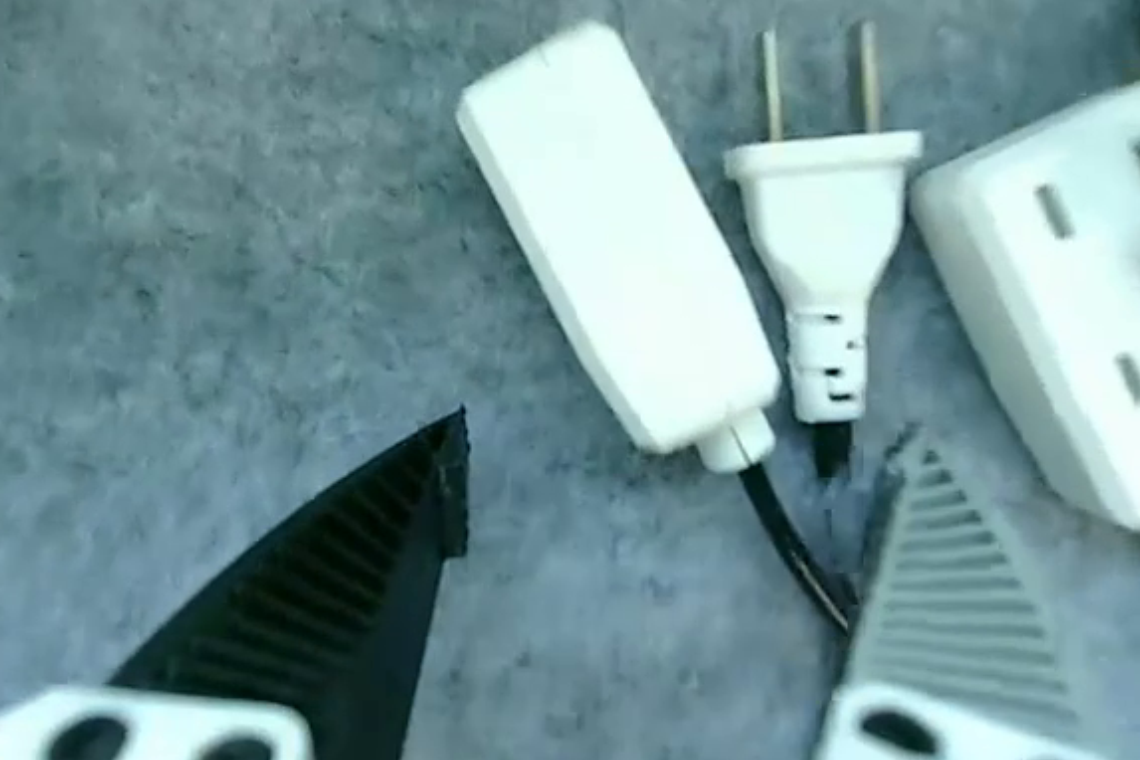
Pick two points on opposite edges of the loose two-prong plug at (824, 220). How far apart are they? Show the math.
Real size ≈ 2.0 cm
Endpoints: (743, 202), (899, 237)
Size in the image = √((899 − 743)² + (237 − 202)²) = 160 px
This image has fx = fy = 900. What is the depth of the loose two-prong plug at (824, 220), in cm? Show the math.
Distance = focal length × real size ÷ size in the image = 900 × 2.0 ÷ 160 = 11.2 cm
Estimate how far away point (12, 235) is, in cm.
14.0
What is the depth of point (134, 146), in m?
0.14
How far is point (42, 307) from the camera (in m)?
0.14
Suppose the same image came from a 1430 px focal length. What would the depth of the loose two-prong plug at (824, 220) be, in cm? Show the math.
Distance = focal length × real size ÷ size in the image = 1430 × 2.0 ÷ 160 = 17.9 cm
